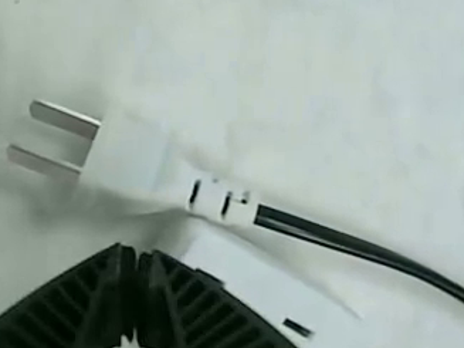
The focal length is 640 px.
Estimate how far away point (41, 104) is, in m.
0.149
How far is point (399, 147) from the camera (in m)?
0.155
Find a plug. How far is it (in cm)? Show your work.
Location: (136, 165)
Endpoints: (123, 206), (151, 122)
Size in pixels = √((151 − 123)² + (206 − 122)²) = 89 px
True size ≈ 1.9 cm
Depth = focal length × true size / size in pixels = 640 × 1.9 / 89 = 13.7 cm
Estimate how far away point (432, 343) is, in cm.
15.9
